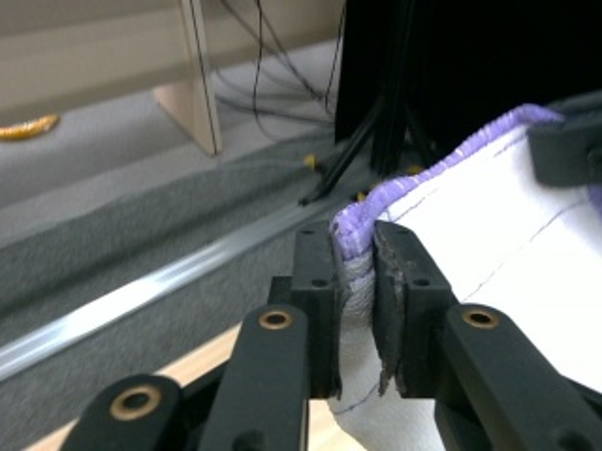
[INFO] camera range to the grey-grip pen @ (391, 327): not found
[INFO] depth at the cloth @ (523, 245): 12.6 cm
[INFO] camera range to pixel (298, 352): 6.2 cm
